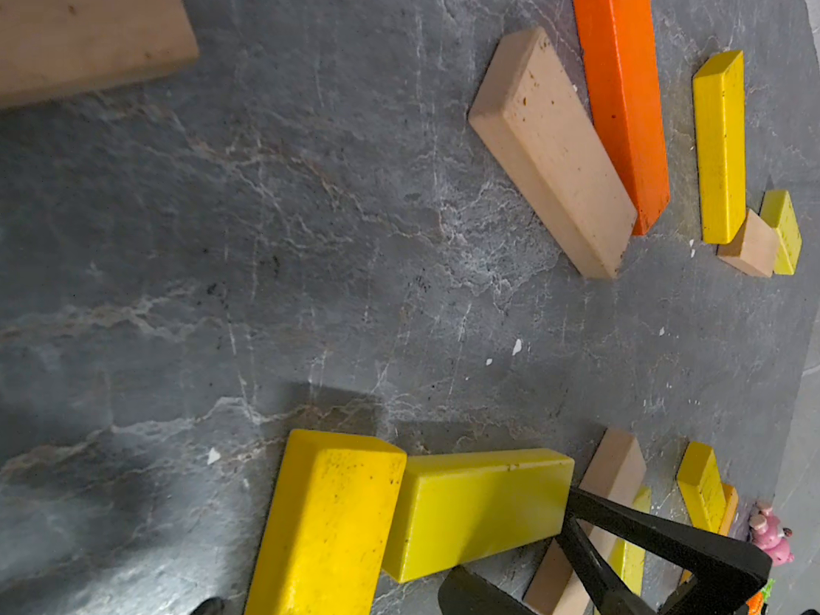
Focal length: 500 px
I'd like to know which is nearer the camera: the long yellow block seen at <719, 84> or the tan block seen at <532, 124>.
The nearer one is the tan block.
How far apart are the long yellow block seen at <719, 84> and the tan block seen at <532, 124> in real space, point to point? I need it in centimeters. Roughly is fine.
16 cm
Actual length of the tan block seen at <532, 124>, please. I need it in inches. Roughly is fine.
Estimated 3 in.
